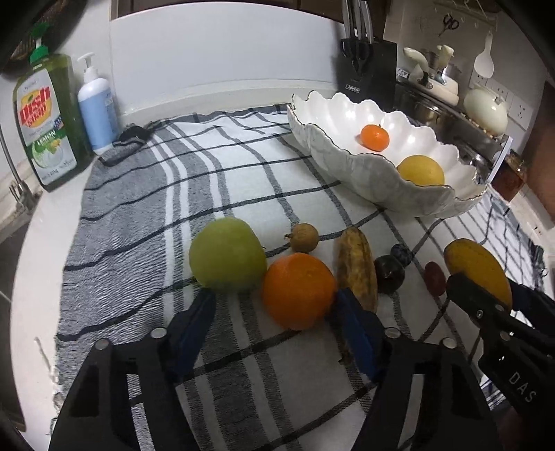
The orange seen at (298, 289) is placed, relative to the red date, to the left in this shot.
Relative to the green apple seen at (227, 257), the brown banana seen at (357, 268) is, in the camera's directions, 7.7 centimetres to the right, 1.0 centimetres down and 2.2 centimetres forward.
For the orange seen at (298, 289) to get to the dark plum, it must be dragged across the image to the right.
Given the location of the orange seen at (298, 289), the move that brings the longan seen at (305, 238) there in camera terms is 1.0 centimetres to the left, 2.5 centimetres down and 5.2 centimetres back.
